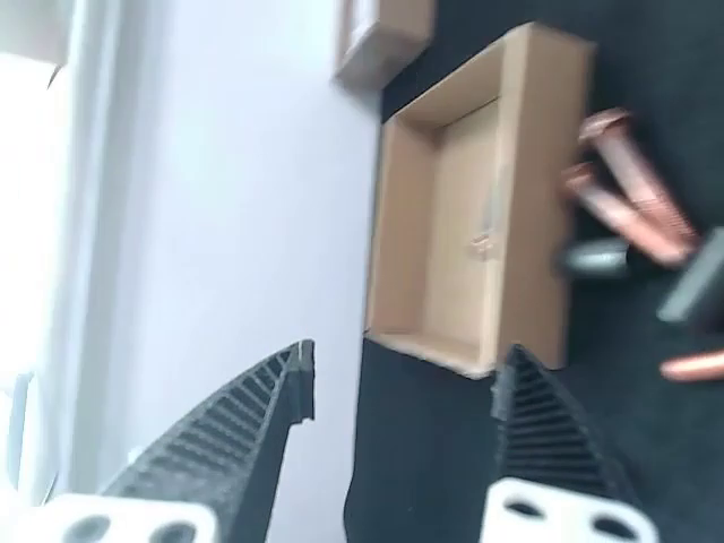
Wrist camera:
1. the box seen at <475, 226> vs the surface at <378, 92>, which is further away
the surface at <378, 92>
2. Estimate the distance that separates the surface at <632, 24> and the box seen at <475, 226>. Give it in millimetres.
about 141 millimetres
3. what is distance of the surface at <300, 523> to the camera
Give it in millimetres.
about 493 millimetres
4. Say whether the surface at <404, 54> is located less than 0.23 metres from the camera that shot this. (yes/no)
no
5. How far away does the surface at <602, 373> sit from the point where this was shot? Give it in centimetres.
about 22.8 centimetres
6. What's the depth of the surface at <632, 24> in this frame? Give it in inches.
about 8.7 inches
